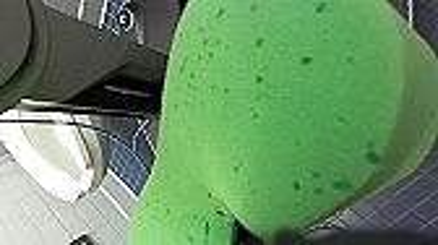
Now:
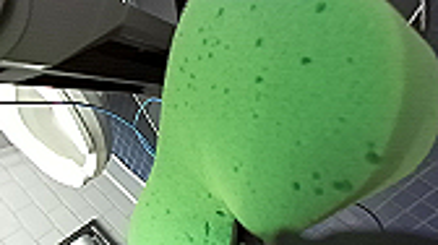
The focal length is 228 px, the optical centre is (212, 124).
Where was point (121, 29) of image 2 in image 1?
[127, 66]
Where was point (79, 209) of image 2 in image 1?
[71, 223]
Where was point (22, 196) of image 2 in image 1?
[14, 207]
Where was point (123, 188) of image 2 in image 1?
[118, 204]
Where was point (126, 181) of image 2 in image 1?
[121, 196]
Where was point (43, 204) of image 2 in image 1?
[34, 216]
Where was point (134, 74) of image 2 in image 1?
[136, 107]
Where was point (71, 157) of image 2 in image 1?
[67, 170]
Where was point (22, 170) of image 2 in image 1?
[17, 180]
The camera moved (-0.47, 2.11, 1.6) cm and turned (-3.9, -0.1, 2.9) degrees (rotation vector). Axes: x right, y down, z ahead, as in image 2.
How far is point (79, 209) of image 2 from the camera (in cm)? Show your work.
Match in image 1: (71, 223)
Lens distortion: small
Without the rotation = (71, 223) rotated by (3.9, 0.1, -2.9) degrees = (80, 212)
Parallax in y = 212 - 209 = 3 px, too small to triangulate
Depth by eye ~ 110.2 cm
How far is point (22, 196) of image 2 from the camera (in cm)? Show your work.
Match in image 1: (14, 207)
Lens distortion: small
Without the rotation = (14, 207) rotated by (3.9, 0.1, -2.9) degrees = (23, 199)
Parallax in y = 199 - 196 = 3 px, too small to triangulate
Depth by eye ~ 108.5 cm
